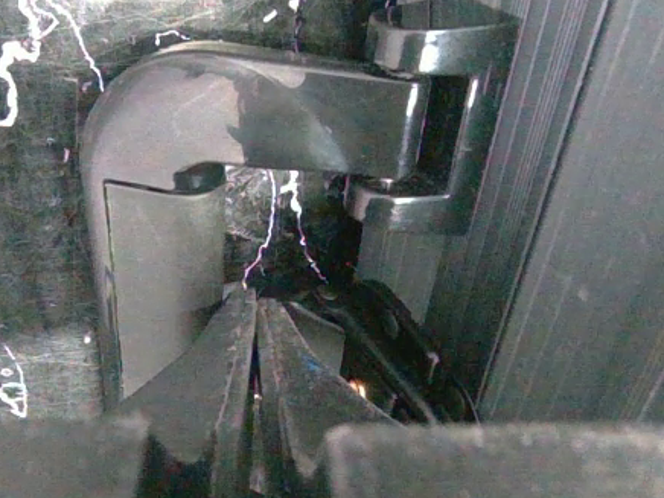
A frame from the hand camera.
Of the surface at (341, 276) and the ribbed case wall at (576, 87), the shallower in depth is the ribbed case wall at (576, 87).
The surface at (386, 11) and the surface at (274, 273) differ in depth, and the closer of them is the surface at (386, 11).
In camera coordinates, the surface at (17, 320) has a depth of 14.0 cm.
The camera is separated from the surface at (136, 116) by 11.0 cm.
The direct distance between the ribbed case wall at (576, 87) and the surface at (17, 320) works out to 11.9 cm.
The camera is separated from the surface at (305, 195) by 15.5 cm.
